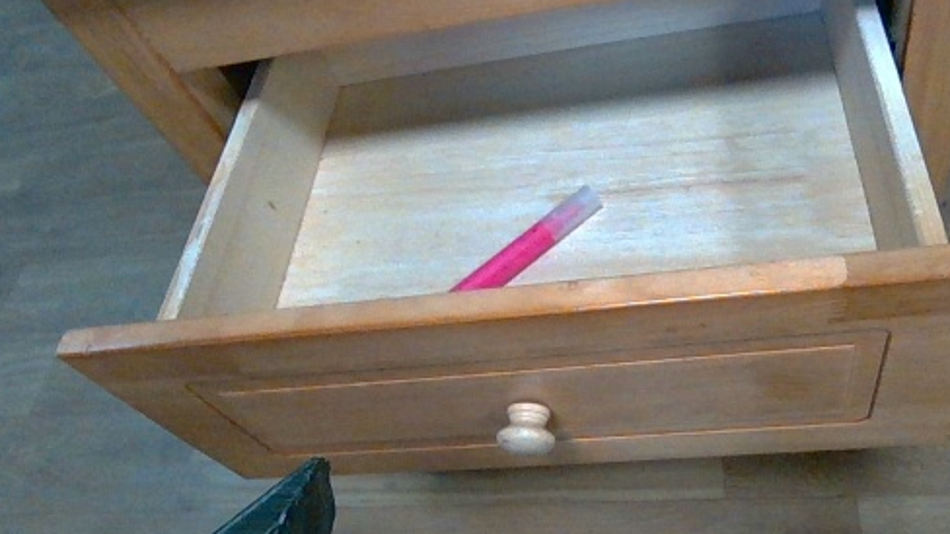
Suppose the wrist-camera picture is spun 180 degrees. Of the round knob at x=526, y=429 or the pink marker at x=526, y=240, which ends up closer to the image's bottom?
the pink marker
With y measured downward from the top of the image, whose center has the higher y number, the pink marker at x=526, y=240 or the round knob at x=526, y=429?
the round knob
